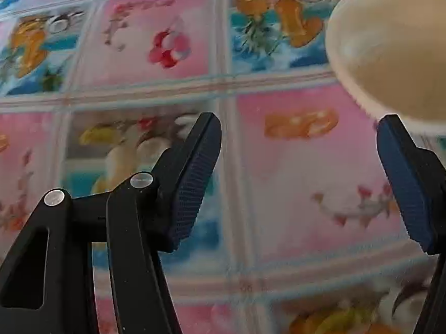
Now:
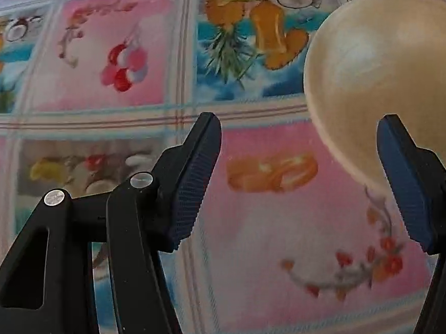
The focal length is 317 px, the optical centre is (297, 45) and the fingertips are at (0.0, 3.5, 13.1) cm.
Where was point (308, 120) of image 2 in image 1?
[328, 84]
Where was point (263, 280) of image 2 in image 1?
[298, 212]
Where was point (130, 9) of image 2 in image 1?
[169, 5]
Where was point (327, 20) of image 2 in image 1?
[341, 3]
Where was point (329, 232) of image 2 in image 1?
[351, 170]
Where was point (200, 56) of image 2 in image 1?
[235, 38]
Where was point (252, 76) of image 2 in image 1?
[280, 52]
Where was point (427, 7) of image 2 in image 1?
out of view
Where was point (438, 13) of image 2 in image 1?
[432, 2]
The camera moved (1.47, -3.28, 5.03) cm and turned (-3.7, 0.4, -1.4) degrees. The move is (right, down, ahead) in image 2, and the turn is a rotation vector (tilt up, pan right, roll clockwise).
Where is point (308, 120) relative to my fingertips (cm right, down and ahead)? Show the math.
Match in image 1: (328, 84)
Lens distortion: small
Without the rotation = (328, 84) rotated by (3.7, -0.4, 1.4) degrees = (325, 64)
Disparity in y = 64 - 120 = -56 px
Pixels from centre = 64 - 45 = 19 px
Depth = (focal length * move down - pixels from centre * move ahead) / disparity = (317 * (-3.28) - 19 * 5.03) / (-56) = (-1039.76 - 95.57) / (-56) = -1135.33 / (-56) = 20.3 cm
Right of the camera = (x - centre x) * depth / focal length = (308 - 297) * 20.3 / 317 = 0.7 cm
Down from the camera = (y - centre y) * depth / focal length = (120 - 45) * 20.3 / 317 = 4.8 cm
From the fingertips = (right, down, depth) - fingertips = (0.7, 4.8, 20.3) - (0.0, 3.5, 13.1) = (0.7, 1.3, 7.2) cm
Would closing now pinch that exact spot? no
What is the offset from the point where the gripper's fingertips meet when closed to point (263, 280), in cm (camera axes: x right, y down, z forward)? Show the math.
Match in image 1: (298, 212)
Lens distortion: too large to triangulate
Depth by eye ~ 13.4 cm
Right of the camera ~ -1.8 cm
Down from the camera ~ 12.5 cm
From the fingertips = (right, down, depth) - fingertips = (-1.8, 12.5, 13.4) - (0.0, 3.5, 13.1) = (-1.8, 9.0, 0.3) cm
Would closing now pinch that exact spot? no
